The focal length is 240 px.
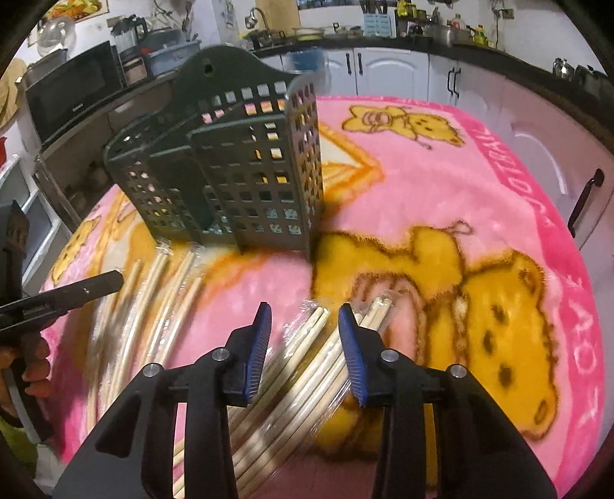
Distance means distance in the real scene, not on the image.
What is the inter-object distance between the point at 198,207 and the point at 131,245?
5.34 inches

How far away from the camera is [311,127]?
14.3cm

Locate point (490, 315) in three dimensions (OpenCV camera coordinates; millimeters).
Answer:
(128, 44, 121)

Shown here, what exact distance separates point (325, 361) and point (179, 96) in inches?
9.53

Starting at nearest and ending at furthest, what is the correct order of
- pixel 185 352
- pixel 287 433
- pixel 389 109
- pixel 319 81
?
pixel 287 433 → pixel 185 352 → pixel 389 109 → pixel 319 81

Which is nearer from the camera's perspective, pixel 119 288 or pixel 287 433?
pixel 287 433

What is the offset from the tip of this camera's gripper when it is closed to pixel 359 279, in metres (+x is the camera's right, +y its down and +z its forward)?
(0.037, -0.018, 0.030)

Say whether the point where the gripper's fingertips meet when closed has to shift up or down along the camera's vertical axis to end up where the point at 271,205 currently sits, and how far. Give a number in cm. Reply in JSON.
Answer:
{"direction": "up", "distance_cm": 6.6}

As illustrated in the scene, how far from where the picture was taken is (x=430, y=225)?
6.96 inches

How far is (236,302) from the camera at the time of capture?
0.160 metres

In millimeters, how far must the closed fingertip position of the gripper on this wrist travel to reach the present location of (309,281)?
38

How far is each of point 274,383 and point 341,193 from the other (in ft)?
0.568

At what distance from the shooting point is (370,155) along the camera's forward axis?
0.263 meters

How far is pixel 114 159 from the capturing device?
139 millimetres

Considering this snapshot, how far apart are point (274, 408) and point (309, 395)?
0.072ft

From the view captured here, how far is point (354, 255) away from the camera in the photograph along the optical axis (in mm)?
171

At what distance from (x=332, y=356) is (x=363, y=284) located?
55 millimetres

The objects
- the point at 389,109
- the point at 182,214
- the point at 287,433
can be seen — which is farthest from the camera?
the point at 389,109

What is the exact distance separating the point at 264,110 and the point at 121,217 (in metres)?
0.281

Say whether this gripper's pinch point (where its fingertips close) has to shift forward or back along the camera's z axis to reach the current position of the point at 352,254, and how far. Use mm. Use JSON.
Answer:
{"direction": "forward", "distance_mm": 42}

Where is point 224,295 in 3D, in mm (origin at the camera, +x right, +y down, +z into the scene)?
(-60, 32, 166)

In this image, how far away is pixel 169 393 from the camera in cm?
6.2

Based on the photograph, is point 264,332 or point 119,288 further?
point 119,288

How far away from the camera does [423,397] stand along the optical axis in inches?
2.44

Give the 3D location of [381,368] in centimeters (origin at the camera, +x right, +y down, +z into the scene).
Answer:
(2.7, 4.1, 7.3)

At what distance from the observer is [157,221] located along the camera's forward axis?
0.639 feet

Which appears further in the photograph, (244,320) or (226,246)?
(226,246)
